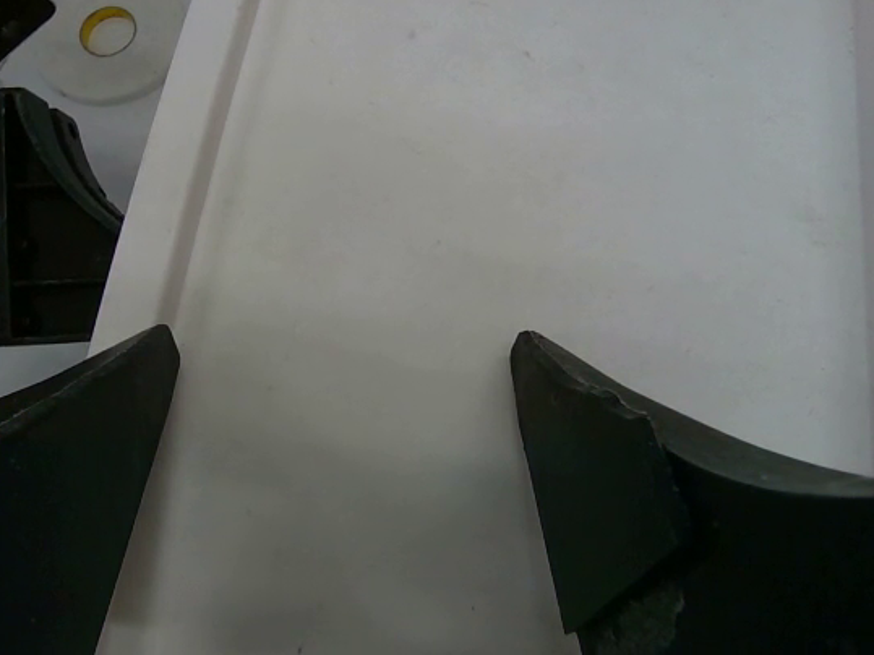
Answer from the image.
| forward distance from the fingertips along the tool axis to the white organiser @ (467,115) | 0.057 metres. |
| the white organiser left-right relation to gripper | Right. |
